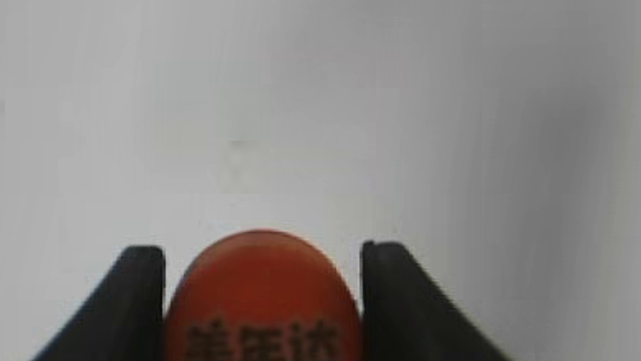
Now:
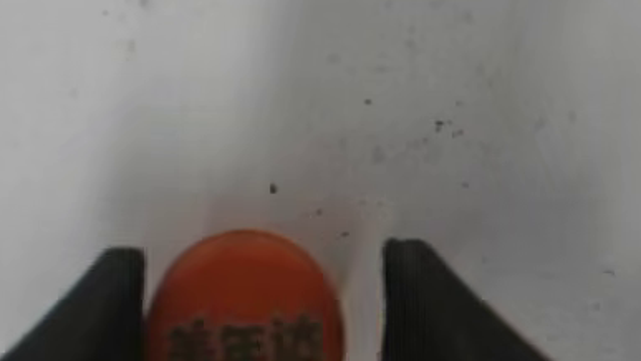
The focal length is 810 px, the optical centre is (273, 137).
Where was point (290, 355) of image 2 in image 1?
moved
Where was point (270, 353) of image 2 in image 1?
moved
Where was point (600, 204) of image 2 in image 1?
hidden
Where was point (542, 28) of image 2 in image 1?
[422, 236]
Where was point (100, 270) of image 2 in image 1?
on the gripper
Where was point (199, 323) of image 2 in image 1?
moved
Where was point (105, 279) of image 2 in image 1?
on the gripper
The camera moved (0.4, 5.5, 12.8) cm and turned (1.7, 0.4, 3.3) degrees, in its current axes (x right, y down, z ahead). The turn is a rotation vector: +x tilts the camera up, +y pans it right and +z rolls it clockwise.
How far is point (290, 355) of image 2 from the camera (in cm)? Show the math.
Match in image 1: it moved, so can't triangulate
Estimated depth ≈ 10.9 cm
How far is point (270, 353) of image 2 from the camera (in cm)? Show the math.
Match in image 1: it moved, so can't triangulate
Estimated depth ≈ 10.9 cm
